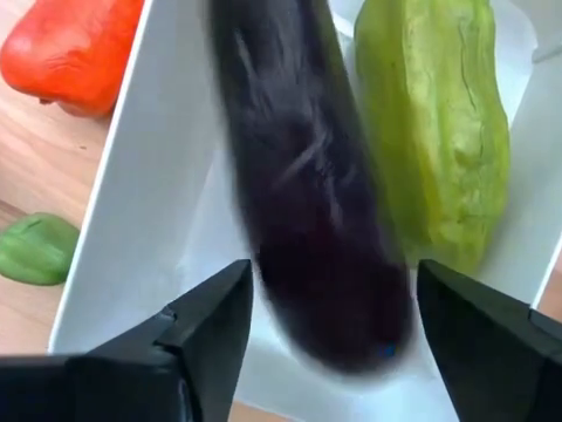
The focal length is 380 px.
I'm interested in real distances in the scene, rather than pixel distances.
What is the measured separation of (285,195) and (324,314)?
0.04m

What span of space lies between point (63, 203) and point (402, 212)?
156 mm

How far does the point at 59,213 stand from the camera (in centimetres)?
18.8

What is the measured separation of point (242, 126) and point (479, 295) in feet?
0.24

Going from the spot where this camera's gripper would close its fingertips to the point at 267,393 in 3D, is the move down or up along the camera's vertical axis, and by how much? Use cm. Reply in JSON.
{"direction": "down", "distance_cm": 6.8}

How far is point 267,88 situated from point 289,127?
0.01 metres

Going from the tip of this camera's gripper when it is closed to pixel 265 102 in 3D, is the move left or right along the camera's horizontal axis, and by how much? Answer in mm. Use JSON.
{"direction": "left", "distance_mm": 22}

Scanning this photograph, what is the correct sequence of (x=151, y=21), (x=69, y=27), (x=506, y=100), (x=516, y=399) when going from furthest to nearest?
(x=506, y=100), (x=69, y=27), (x=151, y=21), (x=516, y=399)

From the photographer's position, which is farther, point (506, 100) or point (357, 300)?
point (506, 100)

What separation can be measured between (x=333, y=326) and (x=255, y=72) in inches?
2.89

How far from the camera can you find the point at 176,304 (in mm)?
76

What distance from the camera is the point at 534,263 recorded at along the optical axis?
125 millimetres

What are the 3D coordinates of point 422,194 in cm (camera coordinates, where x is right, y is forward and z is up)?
(4.9, 12.9, 0.6)

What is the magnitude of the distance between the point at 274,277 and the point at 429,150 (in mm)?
66

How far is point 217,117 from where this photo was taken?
0.17 m

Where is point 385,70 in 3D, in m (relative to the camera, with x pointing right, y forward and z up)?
(0.037, 0.131, 0.049)

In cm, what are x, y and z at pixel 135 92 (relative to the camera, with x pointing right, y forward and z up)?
(-3.8, 10.3, 3.1)

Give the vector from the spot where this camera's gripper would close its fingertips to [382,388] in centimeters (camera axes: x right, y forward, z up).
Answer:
(3.1, 7.1, -6.7)

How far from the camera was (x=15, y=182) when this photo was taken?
0.19 meters

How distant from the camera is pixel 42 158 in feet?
0.61

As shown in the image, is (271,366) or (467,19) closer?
(467,19)

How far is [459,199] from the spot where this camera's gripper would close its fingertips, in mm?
53

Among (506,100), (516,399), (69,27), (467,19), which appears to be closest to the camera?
(516,399)

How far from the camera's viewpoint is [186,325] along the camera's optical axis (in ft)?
0.22

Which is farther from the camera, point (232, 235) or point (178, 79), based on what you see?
point (232, 235)

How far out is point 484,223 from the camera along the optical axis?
0.433 feet

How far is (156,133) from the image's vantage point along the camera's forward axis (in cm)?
12.3
